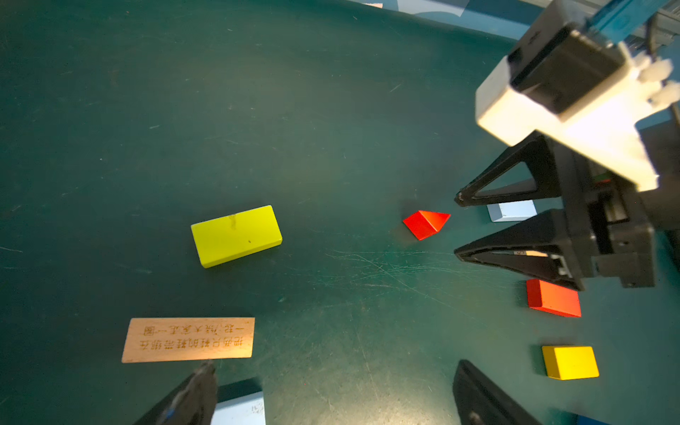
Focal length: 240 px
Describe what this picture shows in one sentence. A black robot gripper reaches in from the right over a dark green surface scattered with yellow, red and pale blocks and a tan bar with writing on it, while two dark fingertips show at the bottom edge.
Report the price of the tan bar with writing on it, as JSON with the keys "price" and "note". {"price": null, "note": "The price can't be told from the photo."}
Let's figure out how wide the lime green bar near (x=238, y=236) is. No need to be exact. about 3 centimeters
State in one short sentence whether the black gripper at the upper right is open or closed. The gripper is open.
